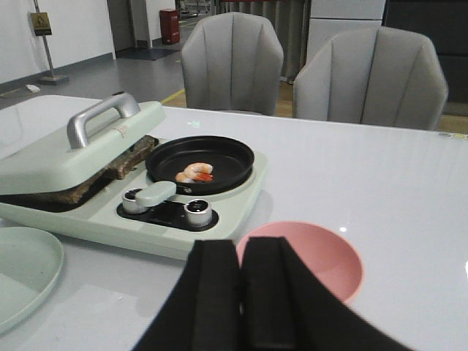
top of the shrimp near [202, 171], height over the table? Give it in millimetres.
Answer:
Its top is 75 mm up.
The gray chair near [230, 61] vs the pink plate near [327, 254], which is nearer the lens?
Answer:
The pink plate, by the look of it.
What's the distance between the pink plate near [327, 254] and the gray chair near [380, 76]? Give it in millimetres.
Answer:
I get 1010 mm.
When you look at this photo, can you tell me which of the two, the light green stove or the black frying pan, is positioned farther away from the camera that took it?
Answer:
The black frying pan is further away.
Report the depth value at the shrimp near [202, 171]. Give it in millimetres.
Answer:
523 mm or so.
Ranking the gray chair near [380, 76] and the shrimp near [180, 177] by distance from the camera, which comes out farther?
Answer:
The gray chair is farther.
